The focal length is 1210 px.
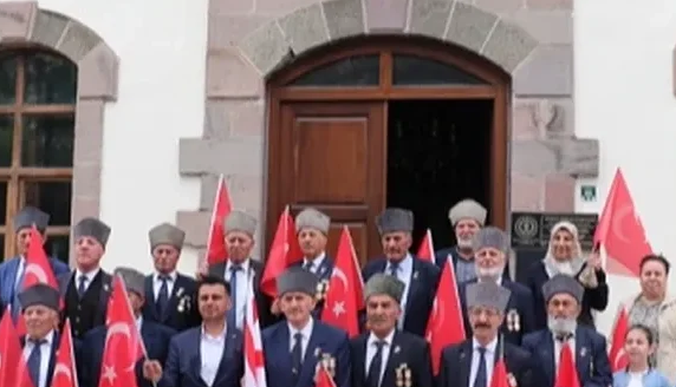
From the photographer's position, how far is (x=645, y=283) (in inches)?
277

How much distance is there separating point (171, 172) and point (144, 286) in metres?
2.73

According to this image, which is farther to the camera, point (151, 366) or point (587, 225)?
point (587, 225)

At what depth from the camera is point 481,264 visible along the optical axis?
23.2 feet

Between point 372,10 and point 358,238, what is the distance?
6.07ft

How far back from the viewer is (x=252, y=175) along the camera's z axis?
9.82 metres

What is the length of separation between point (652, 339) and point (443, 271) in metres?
1.25

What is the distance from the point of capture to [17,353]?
22.8ft

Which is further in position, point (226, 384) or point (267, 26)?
point (267, 26)

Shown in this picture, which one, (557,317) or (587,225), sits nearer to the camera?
(557,317)

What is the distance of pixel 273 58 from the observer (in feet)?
32.6

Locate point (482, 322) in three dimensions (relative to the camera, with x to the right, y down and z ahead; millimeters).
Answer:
(780, 697, 6491)

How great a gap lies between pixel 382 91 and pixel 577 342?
146 inches

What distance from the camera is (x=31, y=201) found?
415 inches

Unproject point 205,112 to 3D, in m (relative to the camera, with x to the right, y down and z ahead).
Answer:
(-1.08, -0.66, 9.97)

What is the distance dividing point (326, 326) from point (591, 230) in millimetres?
3262

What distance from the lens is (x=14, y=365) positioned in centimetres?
690

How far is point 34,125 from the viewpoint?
416 inches

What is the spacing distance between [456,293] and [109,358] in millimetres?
1988

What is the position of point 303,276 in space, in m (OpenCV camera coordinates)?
(-0.19, 0.47, 6.77)

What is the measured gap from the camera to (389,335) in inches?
262
